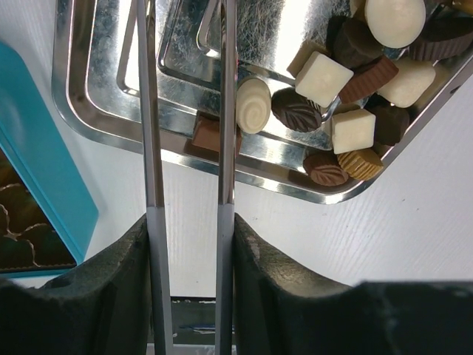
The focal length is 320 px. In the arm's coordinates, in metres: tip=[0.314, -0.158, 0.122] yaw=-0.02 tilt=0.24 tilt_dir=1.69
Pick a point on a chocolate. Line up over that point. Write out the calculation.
Chocolate: at (350, 129)
Where the gripper would land: (197, 117)
Gap right in the image ≈ 0.108 m
Gap up in the image ≈ -0.003 m
Image right, in the arm's axes = (cos(yaw), sin(yaw)) = (cos(-0.02), sin(-0.02)) = (1.000, -0.020)
Image up, in the arm's axes = (-sin(yaw), cos(yaw)) = (0.020, 1.000)
Move = gap right × image right + gap up × image up = 0.108 × (1.000, -0.020) + (-0.003) × (0.020, 1.000) = (0.108, -0.005) m
Goal = tip + move = (0.314, -0.158) + (0.108, -0.005) = (0.422, -0.163) m
Distance to move = √(0.108² + (-0.005)²) = 0.108 m
Already lined up (within 0.02 m)? 0.108 ≥ 0.02, so no
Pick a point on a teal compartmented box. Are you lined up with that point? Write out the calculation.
Teal compartmented box: at (25, 148)
Where the gripper would land: (197, 117)
Gap right in the image ≈ -0.111 m
Gap up in the image ≈ -0.004 m
Image right, in the arm's axes = (cos(yaw), sin(yaw)) = (cos(-0.02), sin(-0.02)) = (1.000, -0.020)
Image up, in the arm's axes = (-sin(yaw), cos(yaw)) = (0.020, 1.000)
Move = gap right × image right + gap up × image up = -0.111 × (1.000, -0.020) + (-0.004) × (0.020, 1.000) = (-0.111, -0.002) m
Goal = tip + move = (0.314, -0.158) + (-0.111, -0.002) = (0.203, -0.160) m
Distance to move = √((-0.111)² + (-0.002)²) = 0.111 m
Lined up (within 0.02 m)? 0.111 ≥ 0.02, so no
